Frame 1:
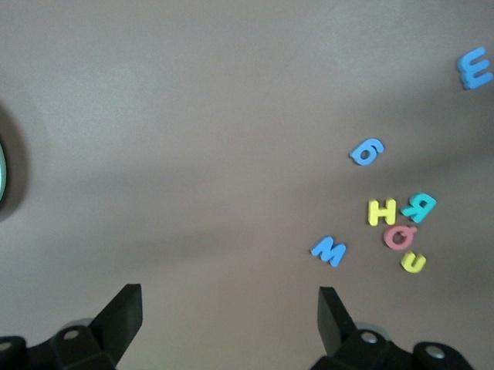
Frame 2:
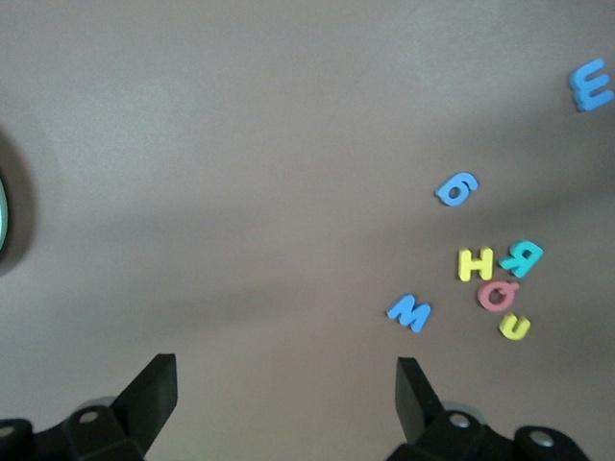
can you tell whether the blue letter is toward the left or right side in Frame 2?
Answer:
Right
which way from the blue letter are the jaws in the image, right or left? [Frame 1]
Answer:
Left
